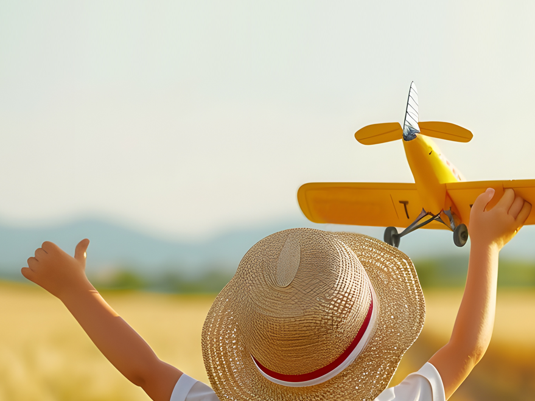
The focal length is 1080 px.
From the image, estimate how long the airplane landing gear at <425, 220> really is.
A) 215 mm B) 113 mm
B
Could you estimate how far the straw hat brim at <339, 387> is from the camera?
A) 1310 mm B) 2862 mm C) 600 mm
A
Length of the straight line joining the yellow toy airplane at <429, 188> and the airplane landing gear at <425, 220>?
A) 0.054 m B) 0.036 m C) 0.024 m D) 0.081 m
A
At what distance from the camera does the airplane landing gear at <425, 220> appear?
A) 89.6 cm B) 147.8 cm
B
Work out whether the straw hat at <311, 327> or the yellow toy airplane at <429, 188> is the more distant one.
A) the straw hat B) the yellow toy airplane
B
